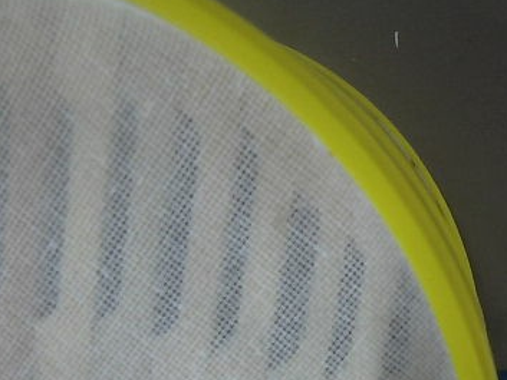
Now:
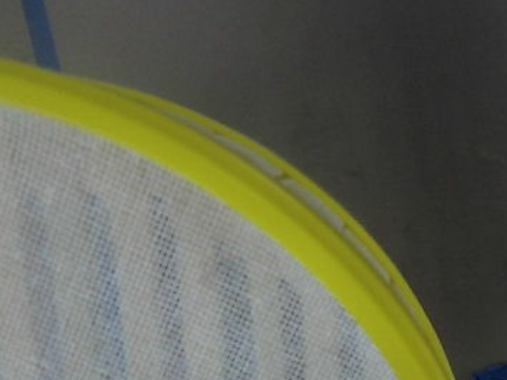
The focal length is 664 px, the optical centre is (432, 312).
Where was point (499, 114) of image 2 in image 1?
out of view
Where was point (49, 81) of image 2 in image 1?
moved
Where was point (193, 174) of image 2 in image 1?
moved
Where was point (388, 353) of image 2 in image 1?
moved
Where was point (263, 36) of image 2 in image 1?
out of view
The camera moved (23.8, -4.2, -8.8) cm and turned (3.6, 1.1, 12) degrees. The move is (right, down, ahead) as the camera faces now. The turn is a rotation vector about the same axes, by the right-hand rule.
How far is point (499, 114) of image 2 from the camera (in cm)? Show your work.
In image 1: out of view, so can't triangulate
Depth by eye ~ 32.4 cm
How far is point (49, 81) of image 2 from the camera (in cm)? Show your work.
In image 1: it moved, so can't triangulate
Depth by eye ~ 11.9 cm
